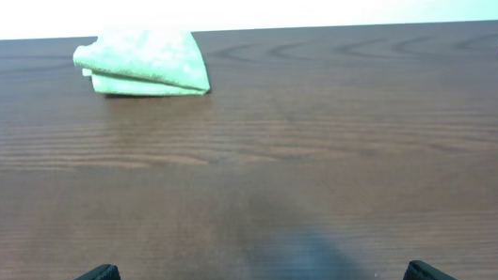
Q: What size is the green cloth located at x=137, y=62 along its longest edge? Tell me briefly.
A: Measured end to end, the green cloth located at x=137, y=62 is approximately 0.152 m.
Q: For a 0.2 m opening, is the green cloth located at x=137, y=62 narrow enough?
A: yes
Q: what is distance of the green cloth located at x=137, y=62 to the camera
Tell me briefly.
A: The depth of the green cloth located at x=137, y=62 is 0.375 m.
